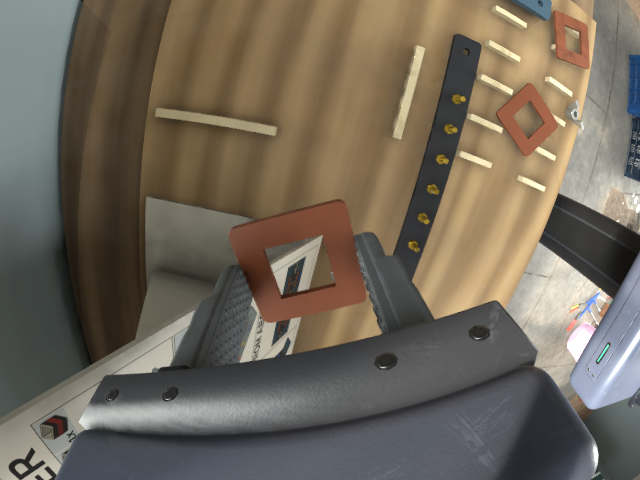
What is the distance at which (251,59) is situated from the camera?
0.233m

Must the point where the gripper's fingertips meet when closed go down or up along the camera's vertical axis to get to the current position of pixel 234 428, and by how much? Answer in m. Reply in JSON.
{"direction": "down", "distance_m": 0.023}

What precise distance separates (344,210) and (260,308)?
69mm

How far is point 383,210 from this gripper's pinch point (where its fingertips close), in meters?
0.162

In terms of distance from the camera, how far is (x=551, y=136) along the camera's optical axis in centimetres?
26.5

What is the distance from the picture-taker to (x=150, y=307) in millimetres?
253

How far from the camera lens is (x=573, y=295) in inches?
56.31

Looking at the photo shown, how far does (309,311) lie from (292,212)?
0.184 ft

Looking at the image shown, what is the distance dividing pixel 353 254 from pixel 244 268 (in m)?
0.054

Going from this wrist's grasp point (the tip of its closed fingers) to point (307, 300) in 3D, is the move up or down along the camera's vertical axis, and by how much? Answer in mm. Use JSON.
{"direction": "down", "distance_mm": 18}

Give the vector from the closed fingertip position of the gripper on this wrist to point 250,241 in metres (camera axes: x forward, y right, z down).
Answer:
(-0.011, -0.024, -0.013)

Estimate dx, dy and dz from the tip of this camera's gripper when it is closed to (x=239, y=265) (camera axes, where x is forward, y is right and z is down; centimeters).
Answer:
(-0.5, -3.1, 0.0)

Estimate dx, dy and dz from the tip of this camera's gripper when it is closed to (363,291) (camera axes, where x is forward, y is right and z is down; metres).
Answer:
(0.003, 0.032, 0.014)

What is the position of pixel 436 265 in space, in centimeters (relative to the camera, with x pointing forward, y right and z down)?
(32.2, 12.8, 2.8)

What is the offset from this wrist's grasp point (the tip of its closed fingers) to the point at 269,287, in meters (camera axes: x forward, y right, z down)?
(0.000, -0.016, 0.011)

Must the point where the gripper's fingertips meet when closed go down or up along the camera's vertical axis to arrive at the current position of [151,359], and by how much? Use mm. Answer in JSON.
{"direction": "down", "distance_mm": 46}

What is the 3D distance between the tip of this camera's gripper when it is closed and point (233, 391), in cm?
9.8

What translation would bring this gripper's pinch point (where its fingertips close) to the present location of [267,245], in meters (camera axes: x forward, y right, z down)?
(-0.010, -0.015, -0.011)

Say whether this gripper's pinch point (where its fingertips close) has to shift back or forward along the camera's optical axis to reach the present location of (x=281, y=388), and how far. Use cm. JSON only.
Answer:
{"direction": "back", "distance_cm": 9.7}

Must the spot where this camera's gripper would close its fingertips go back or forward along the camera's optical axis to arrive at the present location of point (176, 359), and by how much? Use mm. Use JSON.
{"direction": "back", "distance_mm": 64}
